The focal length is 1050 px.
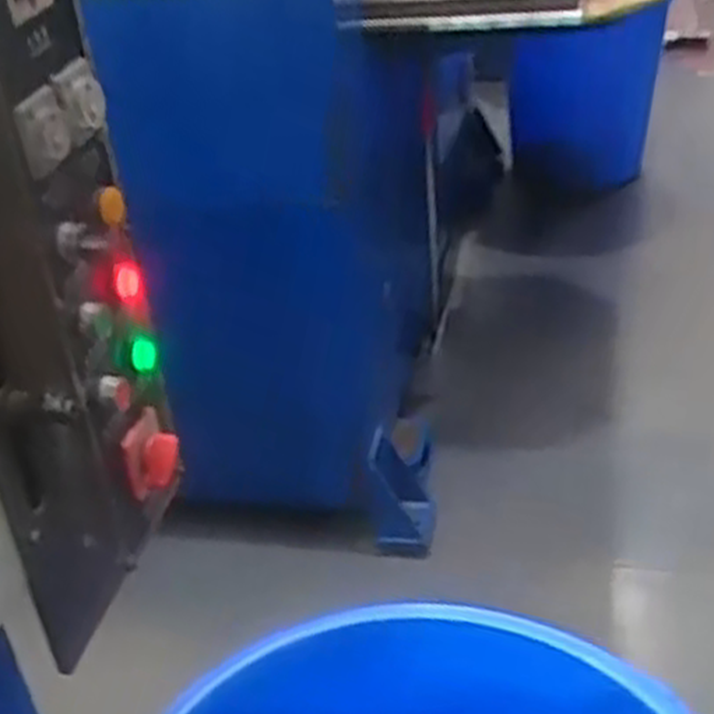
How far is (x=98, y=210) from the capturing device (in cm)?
73.3

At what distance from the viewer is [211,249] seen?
6.022 feet

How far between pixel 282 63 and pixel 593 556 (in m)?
1.035

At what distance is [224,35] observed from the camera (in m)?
1.478

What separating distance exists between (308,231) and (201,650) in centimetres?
77.9

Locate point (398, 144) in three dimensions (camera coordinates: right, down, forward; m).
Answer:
(0.086, -0.445, 2.253)

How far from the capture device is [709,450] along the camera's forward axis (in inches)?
82.60

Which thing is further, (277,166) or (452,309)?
(452,309)

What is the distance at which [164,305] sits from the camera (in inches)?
73.98

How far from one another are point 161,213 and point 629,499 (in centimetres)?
102.1

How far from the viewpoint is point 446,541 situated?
6.339 feet

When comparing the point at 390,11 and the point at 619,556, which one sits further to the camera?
the point at 619,556

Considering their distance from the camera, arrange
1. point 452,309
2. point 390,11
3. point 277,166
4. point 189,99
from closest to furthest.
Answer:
point 390,11
point 189,99
point 277,166
point 452,309

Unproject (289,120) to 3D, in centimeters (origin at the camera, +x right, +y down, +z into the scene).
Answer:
(-10.7, -37.3, 168.6)

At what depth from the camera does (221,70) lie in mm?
1533

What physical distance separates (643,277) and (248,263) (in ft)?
3.371

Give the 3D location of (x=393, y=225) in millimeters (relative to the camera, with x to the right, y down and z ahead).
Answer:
(72, -265, 2164)

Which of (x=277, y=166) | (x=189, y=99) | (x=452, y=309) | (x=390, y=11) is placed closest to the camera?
(x=390, y=11)

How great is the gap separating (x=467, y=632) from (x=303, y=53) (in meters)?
0.960

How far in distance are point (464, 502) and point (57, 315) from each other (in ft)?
4.336

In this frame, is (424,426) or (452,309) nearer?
(424,426)

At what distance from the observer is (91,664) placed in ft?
5.885

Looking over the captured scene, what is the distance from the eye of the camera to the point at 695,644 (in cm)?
185.2
